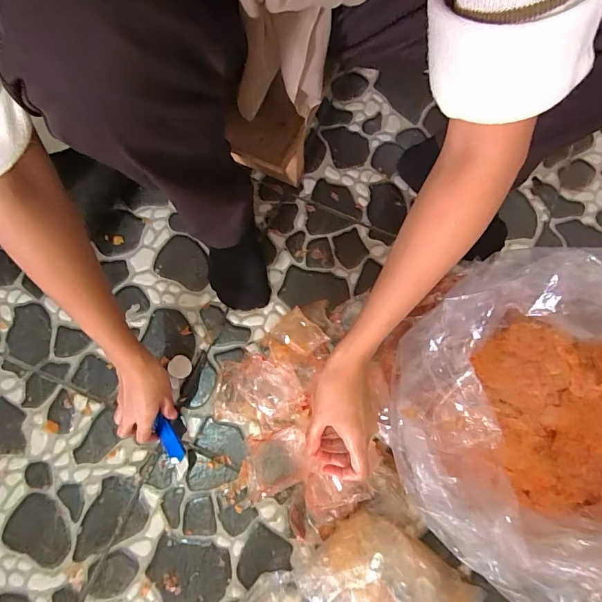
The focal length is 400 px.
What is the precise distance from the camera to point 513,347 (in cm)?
45.4

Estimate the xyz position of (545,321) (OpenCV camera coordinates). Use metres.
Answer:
(0.291, 0.024, 0.475)

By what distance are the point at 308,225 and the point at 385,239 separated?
120mm

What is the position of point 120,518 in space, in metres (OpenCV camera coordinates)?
(-0.234, 0.283, 0.518)

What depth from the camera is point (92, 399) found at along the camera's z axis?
554mm

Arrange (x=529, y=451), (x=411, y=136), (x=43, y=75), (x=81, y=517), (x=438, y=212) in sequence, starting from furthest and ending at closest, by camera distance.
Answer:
(x=411, y=136) → (x=81, y=517) → (x=529, y=451) → (x=438, y=212) → (x=43, y=75)

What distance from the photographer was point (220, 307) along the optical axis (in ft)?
1.930

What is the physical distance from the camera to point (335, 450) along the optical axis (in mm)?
422

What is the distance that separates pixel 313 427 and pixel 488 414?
185 mm

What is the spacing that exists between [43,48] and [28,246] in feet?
0.513

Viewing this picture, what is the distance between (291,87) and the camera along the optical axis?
0.396m

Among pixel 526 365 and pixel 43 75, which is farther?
pixel 526 365

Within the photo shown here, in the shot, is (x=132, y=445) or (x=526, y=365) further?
(x=132, y=445)

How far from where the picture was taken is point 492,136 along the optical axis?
26.2cm

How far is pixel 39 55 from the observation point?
0.205 m

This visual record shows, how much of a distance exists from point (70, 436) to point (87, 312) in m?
0.270

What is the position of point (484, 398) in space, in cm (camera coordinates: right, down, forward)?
(19.5, 10.3, 42.3)

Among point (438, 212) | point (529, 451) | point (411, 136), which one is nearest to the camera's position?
point (438, 212)

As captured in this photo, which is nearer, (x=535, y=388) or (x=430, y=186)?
(x=430, y=186)

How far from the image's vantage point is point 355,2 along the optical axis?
27.1 centimetres

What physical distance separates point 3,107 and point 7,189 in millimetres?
68

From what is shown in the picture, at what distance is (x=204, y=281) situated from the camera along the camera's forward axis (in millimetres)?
593

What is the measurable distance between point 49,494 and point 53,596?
118 mm
